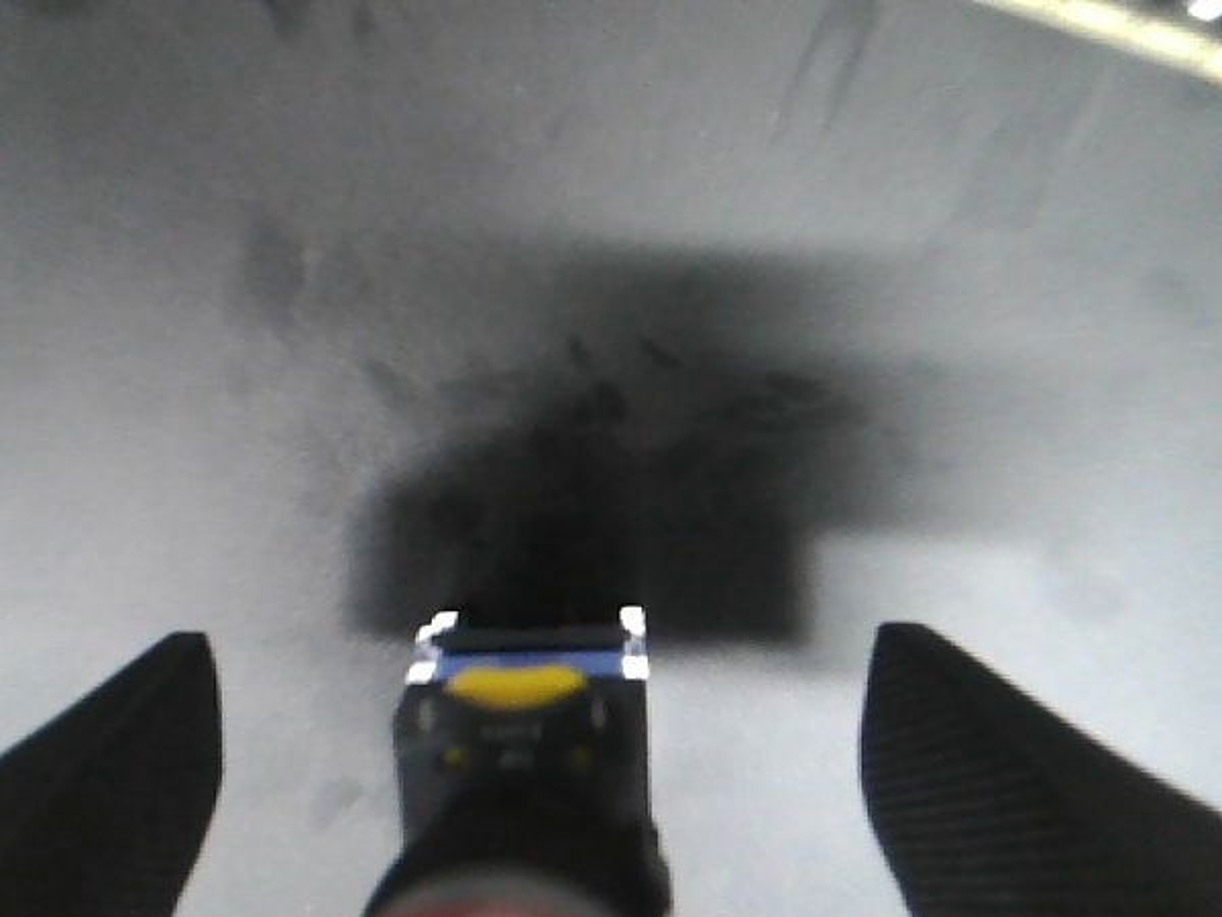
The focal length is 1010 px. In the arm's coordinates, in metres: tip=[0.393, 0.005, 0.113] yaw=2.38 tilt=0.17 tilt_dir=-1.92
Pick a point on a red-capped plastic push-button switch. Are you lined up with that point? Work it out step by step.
Red-capped plastic push-button switch: at (520, 836)
Where the gripper would land: (548, 696)
Error right in the image ~ -0.002 m
Error up in the image ~ -0.008 m
Image right, in the arm's axes = (cos(yaw), sin(yaw)) = (cos(2.38), sin(2.38)) = (-0.724, 0.690)
Image up, in the arm's axes = (-sin(yaw), cos(yaw)) = (-0.690, -0.724)
Move = error right * image right + error up * image up = -0.002 * (-0.724, 0.690) + (-0.008) * (-0.690, -0.724) = (0.007, 0.004) m
Goal = tip + move = (0.393, 0.005) + (0.007, 0.004) = (0.400, 0.009) m
Distance to move = sqrt(0.007**2 + 0.004**2) = 0.008 m
Lined up (within 0.02 m)? 0.008 < 0.02, so yes
